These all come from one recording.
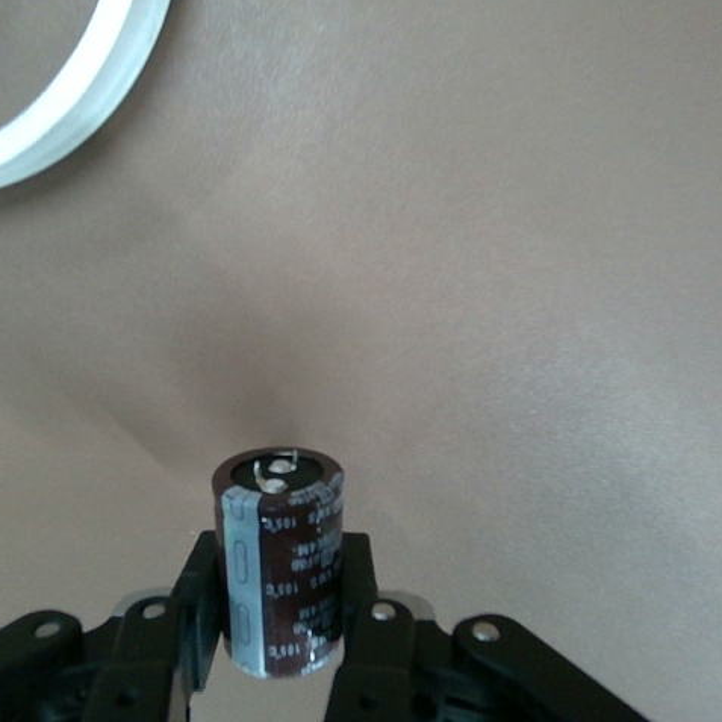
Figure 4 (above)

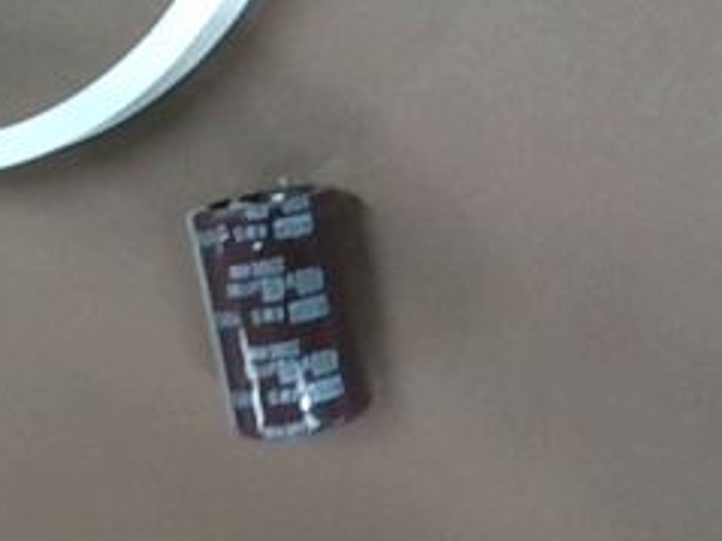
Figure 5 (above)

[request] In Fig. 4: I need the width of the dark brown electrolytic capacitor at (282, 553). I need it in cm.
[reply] 2.7
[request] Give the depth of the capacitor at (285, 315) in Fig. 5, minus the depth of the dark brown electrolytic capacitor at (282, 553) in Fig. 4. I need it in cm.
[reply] 10.2
